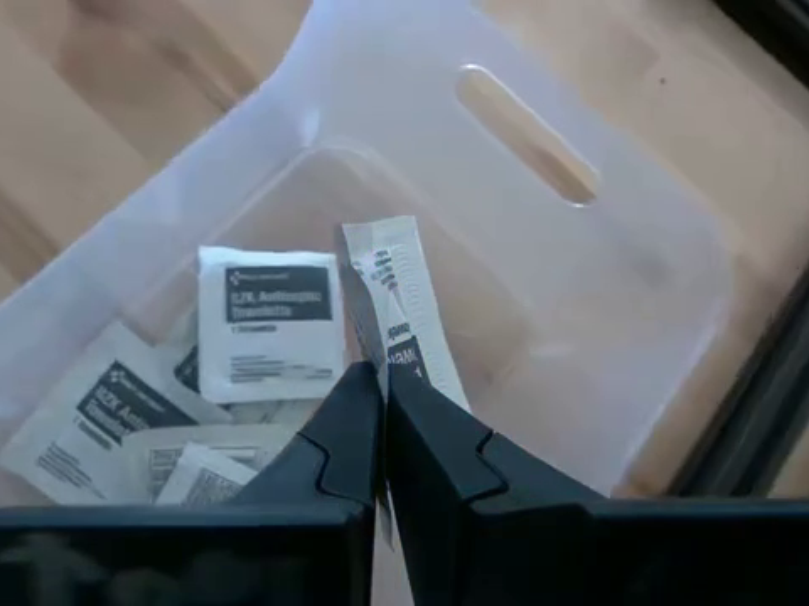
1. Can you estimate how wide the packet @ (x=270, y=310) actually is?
4.9 centimeters
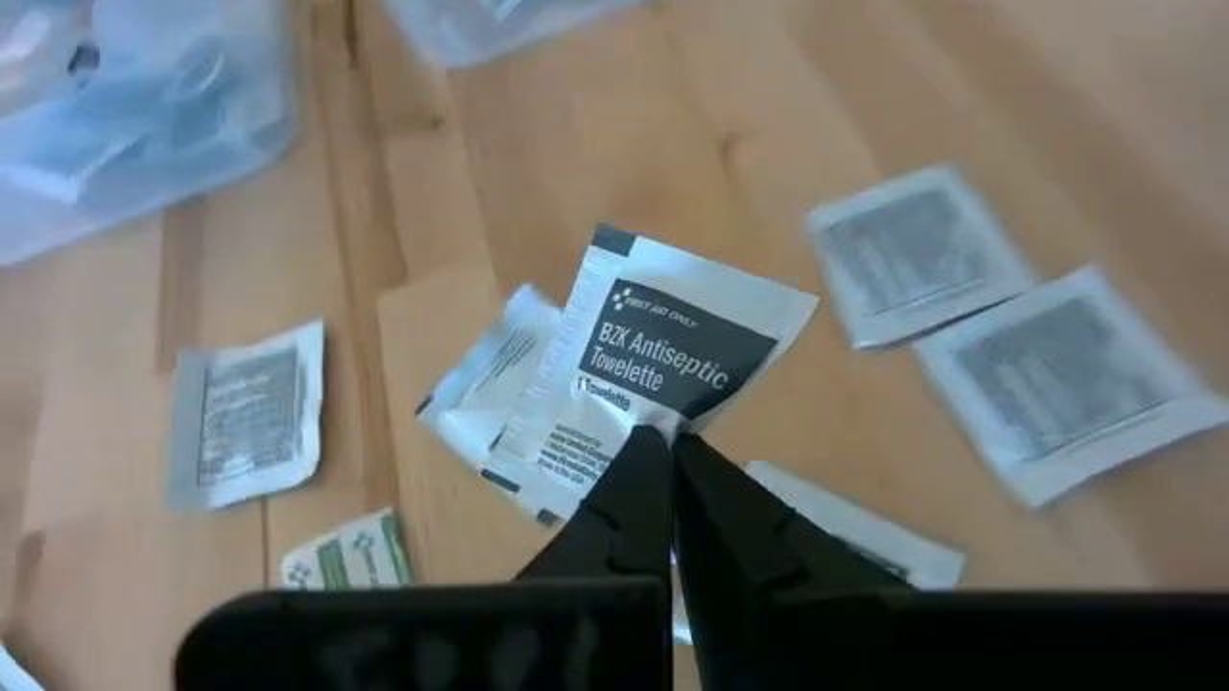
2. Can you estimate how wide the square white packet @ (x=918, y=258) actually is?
5.4 centimeters
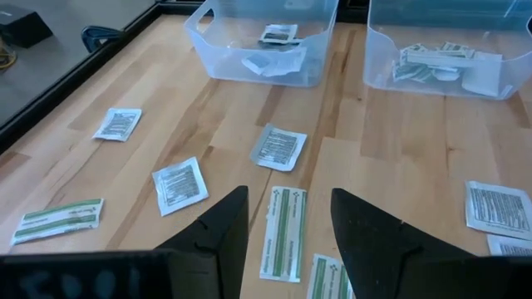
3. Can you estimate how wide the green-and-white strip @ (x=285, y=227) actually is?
3.4 centimeters
